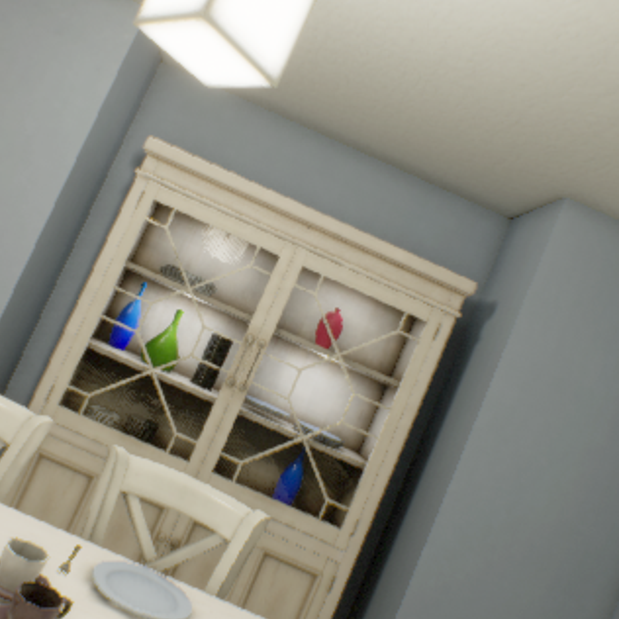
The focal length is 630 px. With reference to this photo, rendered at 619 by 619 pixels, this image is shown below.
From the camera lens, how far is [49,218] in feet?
8.16

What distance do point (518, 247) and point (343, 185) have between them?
88 cm

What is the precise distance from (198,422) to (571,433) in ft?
5.30

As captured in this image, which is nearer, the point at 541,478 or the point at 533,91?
the point at 533,91

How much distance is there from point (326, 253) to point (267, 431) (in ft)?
3.01

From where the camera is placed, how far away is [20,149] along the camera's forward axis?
247cm

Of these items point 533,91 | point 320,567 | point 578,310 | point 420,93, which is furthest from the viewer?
point 578,310

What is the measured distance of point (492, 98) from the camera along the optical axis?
224 cm

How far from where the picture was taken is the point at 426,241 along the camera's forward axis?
10.6 ft

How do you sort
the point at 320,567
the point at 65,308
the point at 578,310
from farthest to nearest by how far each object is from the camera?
the point at 65,308
the point at 578,310
the point at 320,567

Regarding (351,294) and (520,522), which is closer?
(520,522)

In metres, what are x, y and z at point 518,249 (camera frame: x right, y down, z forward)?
(0.96, -0.28, 3.03)

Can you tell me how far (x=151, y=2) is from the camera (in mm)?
1077

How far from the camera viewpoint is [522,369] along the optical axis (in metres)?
2.71

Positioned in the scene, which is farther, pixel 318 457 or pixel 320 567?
pixel 318 457

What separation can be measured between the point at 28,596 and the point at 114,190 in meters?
2.30

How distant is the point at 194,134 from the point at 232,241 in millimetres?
600

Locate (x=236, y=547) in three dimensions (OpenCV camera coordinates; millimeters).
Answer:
(-200, 625, 1655)

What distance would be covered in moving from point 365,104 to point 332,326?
0.96 metres

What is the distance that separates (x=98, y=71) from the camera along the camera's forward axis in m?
2.52

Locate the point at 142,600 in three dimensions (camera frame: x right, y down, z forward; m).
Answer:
(-0.37, 0.63, 1.34)

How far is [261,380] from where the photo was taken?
2970mm

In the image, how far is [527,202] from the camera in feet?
9.83
